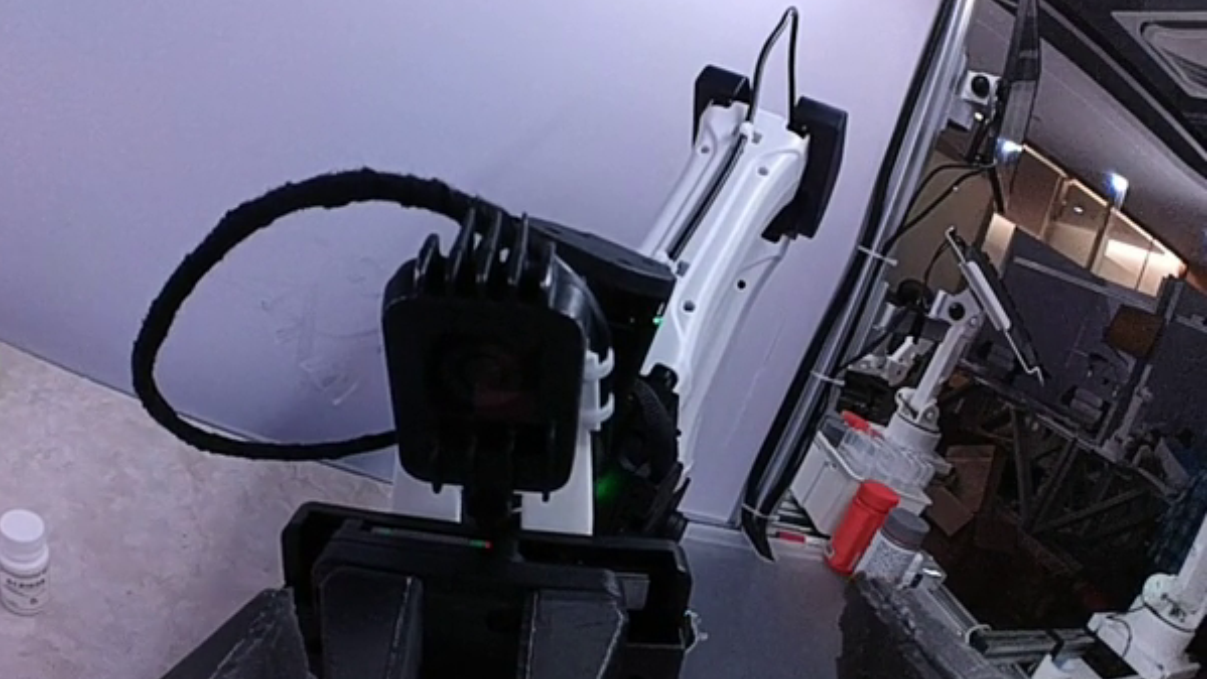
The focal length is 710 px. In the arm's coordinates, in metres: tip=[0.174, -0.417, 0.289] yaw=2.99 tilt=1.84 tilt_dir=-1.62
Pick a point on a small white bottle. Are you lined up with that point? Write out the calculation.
Small white bottle: at (23, 534)
Where the gripper would land if lowered straight down: below the picture
Gap right in the picture ≈ -0.246 m
Gap up in the picture ≈ 0.183 m
Picture right, in the arm's axes = (cos(yaw), sin(yaw)) = (cos(2.99), sin(2.99)) = (-0.989, 0.151)
Picture up, in the arm's axes = (-sin(yaw), cos(yaw)) = (-0.151, -0.989)
Move = gap right · picture right + gap up · picture up = -0.246 · (-0.989, 0.151) + 0.183 · (-0.151, -0.989) = (0.216, -0.218) m
Goal = tip + move = (0.174, -0.417) + (0.216, -0.218) = (0.390, -0.635) m
Length of the move = √(0.216² + (-0.218)²) = 0.307 m
Lined up (within 0.02 m)? 0.307 ≥ 0.02, so no
